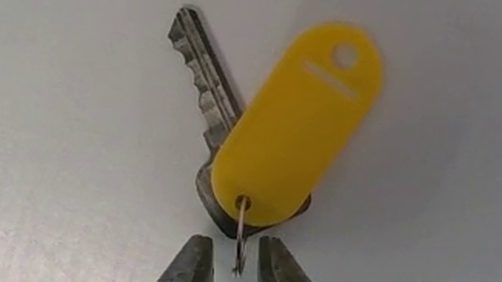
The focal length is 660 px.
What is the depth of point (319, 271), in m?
0.154
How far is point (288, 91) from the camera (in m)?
0.144
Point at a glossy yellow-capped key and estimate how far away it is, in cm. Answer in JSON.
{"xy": [291, 133], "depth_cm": 14.4}
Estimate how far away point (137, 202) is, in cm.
15.5
